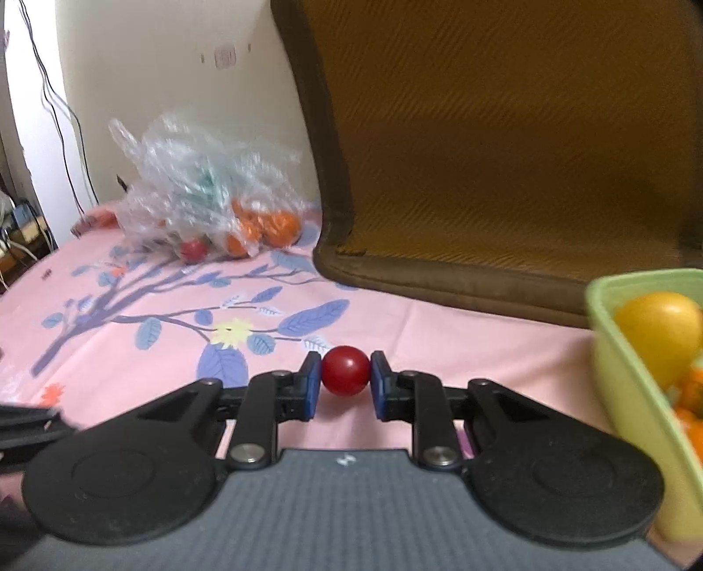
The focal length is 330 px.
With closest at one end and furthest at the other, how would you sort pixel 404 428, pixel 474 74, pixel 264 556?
pixel 264 556 < pixel 404 428 < pixel 474 74

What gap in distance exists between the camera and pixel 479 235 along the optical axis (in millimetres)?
270

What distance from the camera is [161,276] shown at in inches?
12.96

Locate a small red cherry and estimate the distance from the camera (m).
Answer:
(345, 370), 0.135 m

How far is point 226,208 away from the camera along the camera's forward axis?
339mm

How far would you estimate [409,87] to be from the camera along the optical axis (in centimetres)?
23.6

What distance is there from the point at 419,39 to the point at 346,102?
9.3 centimetres

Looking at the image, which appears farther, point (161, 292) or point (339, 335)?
point (161, 292)

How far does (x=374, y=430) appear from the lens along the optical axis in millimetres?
153

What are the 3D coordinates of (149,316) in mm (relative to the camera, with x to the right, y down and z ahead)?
(-181, 31, 265)

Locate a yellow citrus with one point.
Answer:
[657,327]

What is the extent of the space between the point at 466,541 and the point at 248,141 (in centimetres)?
40.7

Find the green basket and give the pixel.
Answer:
[624,374]

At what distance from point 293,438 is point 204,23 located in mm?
443

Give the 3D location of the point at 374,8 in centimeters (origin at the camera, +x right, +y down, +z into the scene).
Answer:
(2.5, -23.2, 20.3)

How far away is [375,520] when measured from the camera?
0.129ft

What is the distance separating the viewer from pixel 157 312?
268 millimetres

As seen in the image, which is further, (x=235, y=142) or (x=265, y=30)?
(x=235, y=142)

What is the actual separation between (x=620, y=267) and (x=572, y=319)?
0.278ft

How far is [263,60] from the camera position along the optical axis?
0.29 metres
